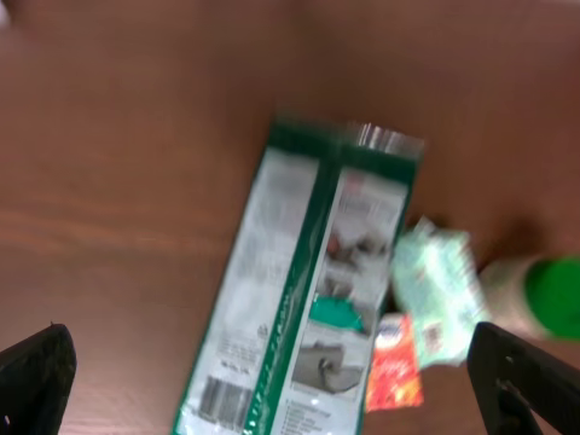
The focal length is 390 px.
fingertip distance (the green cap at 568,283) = 32 centimetres
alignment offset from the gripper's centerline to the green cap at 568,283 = right by 24 centimetres / down by 11 centimetres
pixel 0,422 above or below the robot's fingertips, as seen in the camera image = below
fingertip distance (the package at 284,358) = 22 centimetres
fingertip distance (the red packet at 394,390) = 28 centimetres
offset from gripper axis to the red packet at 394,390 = right by 11 centimetres / down by 20 centimetres
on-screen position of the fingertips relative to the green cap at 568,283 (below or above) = below
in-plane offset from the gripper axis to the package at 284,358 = right by 1 centimetre / down by 16 centimetres
